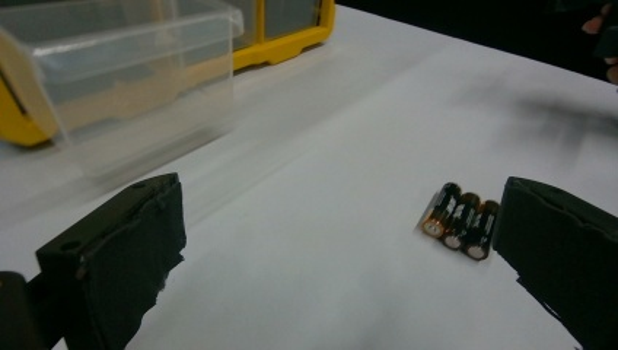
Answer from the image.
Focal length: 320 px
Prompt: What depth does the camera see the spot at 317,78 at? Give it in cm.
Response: 37.6 cm.

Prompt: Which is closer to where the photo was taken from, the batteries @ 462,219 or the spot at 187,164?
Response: The batteries @ 462,219.

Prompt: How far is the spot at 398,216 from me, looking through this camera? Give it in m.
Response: 0.220 m.

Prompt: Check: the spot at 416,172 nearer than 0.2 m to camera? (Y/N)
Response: N.

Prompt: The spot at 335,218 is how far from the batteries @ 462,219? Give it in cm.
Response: 8.2 cm.

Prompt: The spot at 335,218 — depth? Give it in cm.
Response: 21.3 cm.

